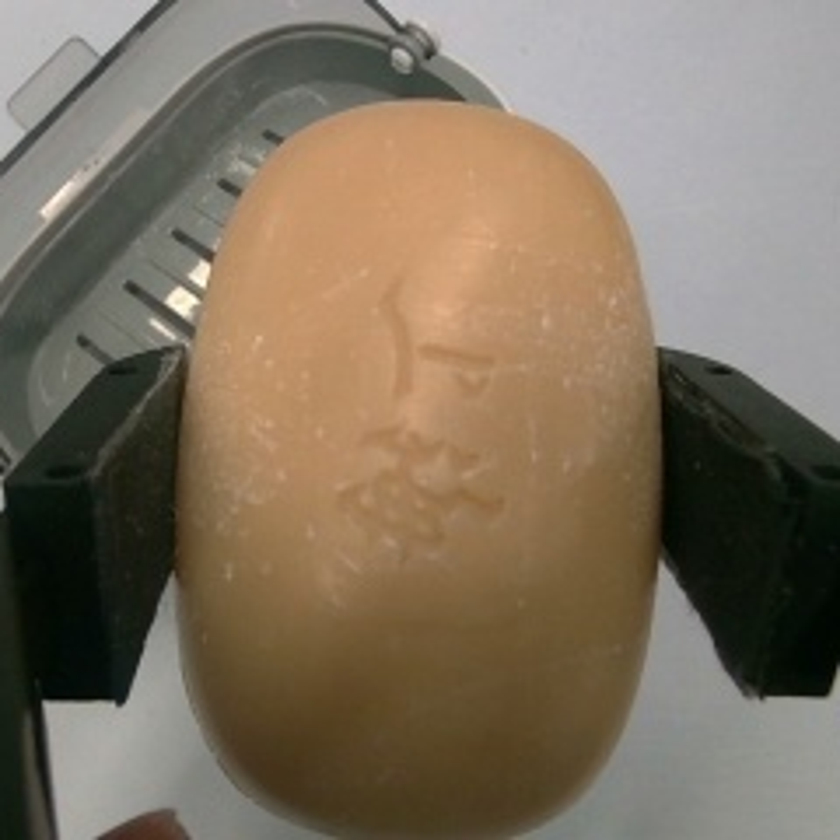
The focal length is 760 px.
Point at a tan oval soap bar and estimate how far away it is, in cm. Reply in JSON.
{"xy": [418, 446], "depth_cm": 7.4}
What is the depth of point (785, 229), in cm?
20.6
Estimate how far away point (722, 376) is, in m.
0.093
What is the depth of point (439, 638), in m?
0.074
